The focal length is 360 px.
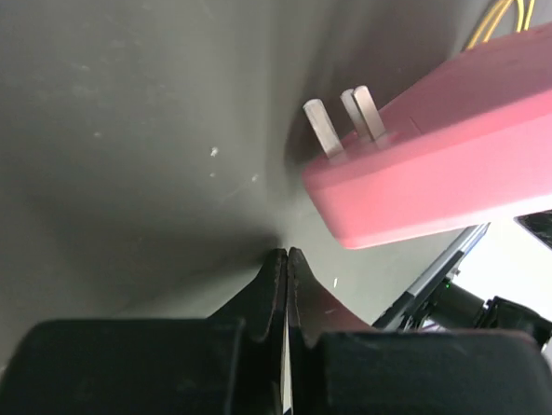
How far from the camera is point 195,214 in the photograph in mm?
105

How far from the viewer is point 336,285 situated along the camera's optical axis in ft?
0.738

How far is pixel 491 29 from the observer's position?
215mm

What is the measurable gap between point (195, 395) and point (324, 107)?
0.114 meters

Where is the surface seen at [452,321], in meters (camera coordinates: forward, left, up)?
(0.479, -0.238, -0.153)

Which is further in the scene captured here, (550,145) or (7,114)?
(550,145)

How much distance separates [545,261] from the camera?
694mm

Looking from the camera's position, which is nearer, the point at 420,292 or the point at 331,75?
the point at 331,75

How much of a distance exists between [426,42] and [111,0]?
0.147 metres

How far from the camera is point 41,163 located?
0.069 m

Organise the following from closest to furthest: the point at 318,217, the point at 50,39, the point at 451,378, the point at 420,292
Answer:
1. the point at 451,378
2. the point at 50,39
3. the point at 318,217
4. the point at 420,292

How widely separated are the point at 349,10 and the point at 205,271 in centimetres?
9.6

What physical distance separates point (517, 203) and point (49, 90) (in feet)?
0.366

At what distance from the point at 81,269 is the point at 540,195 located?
0.117 meters

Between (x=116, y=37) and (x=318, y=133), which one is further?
(x=318, y=133)

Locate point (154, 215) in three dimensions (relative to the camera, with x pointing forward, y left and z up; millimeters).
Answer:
(94, 31, -2)

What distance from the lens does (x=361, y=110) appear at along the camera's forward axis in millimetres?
115

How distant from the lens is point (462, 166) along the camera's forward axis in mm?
96

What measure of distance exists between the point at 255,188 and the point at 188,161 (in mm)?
31

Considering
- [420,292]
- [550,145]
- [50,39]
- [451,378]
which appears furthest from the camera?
[420,292]

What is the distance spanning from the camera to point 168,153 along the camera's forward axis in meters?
0.089

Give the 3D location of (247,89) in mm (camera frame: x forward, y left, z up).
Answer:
(98, 8, 32)

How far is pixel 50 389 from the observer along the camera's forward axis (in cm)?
3.0
